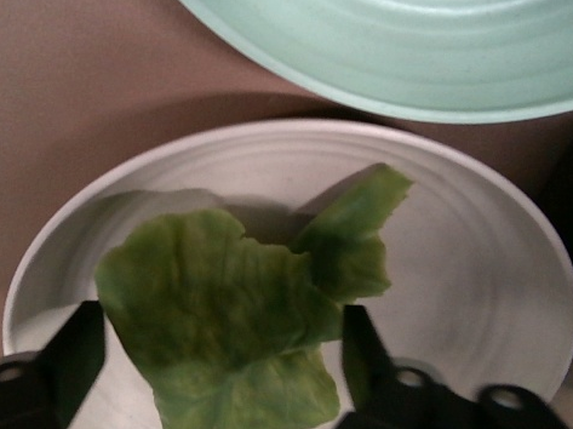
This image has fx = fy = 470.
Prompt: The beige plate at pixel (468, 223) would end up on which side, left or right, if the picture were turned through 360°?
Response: right

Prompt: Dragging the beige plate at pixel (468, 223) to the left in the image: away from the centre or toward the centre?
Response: toward the centre

